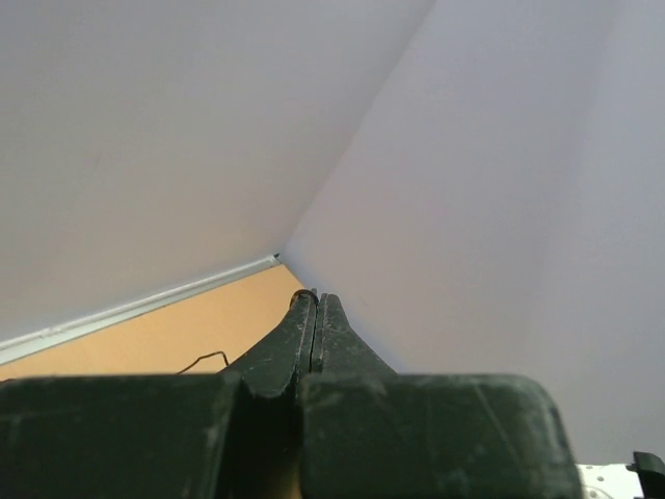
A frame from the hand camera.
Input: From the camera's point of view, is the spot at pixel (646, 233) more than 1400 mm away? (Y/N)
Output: N
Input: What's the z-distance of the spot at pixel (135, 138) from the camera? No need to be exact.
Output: approximately 505 mm
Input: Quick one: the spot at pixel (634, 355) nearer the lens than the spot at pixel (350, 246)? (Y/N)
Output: Y
